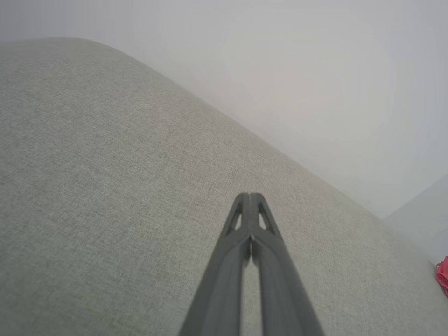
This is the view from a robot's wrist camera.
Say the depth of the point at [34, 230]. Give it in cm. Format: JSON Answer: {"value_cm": 16.7}
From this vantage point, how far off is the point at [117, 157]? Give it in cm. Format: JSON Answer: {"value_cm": 23.6}
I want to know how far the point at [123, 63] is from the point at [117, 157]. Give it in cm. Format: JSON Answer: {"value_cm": 22.6}
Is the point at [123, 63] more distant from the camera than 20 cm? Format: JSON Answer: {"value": true}
